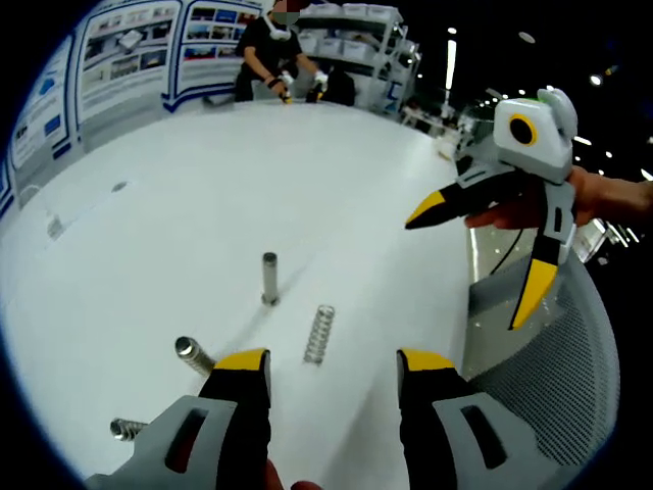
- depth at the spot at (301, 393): 137 mm
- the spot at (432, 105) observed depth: 4304 mm
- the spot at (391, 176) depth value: 470 mm
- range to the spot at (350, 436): 117 mm
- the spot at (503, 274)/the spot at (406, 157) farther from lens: The spot at (406, 157)
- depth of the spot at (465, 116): 4197 mm
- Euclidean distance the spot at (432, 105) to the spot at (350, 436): 6342 mm
